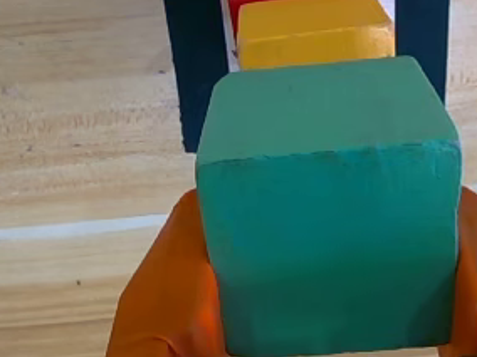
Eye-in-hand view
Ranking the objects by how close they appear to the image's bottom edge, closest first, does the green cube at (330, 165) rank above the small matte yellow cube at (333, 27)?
yes
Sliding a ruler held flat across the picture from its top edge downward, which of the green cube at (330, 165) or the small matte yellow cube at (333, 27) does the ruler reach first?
the small matte yellow cube
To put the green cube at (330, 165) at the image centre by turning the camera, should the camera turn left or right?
right
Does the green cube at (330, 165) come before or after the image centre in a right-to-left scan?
before
